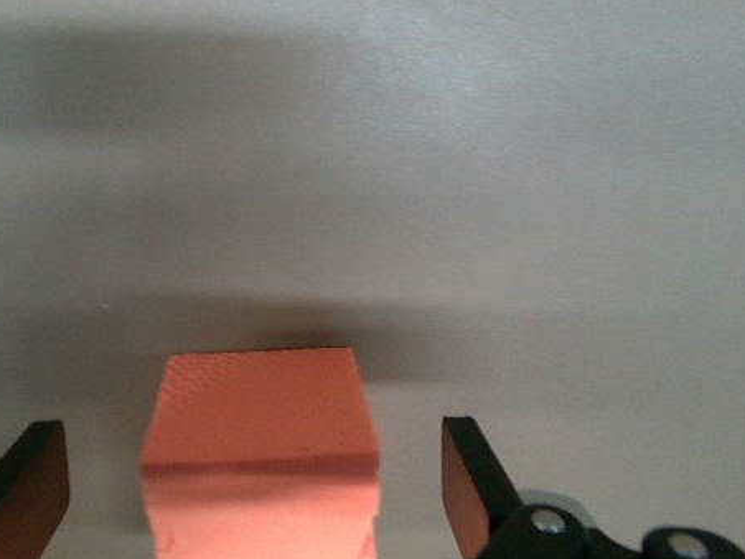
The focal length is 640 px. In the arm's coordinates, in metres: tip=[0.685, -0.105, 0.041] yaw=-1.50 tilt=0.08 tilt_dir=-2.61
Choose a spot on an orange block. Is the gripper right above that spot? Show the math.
Orange block: at (259, 460)
Going straight down, the gripper lands at: (255, 429)
Offset right in the picture ≈ 0.001 m
Offset up in the picture ≈ -0.001 m
Picture right, in the arm's axes = (cos(yaw), sin(yaw)) = (cos(-1.50), sin(-1.50)) = (0.071, -0.997)
Picture up, in the arm's axes = (-sin(yaw), cos(yaw)) = (0.997, 0.071)
Move = offset right * picture right + offset up * picture up = 0.001 * (0.071, -0.997) + (-0.001) * (0.997, 0.071) = (-0.001, -0.001) m
Goal = tip + move = (0.685, -0.105) + (-0.001, -0.001) = (0.684, -0.106) m
Distance to move = sqrt((-0.001)^2 + (-0.001)^2) = 0.001 m
Lined up (within 0.02 m)? 0.001 < 0.02, so yes
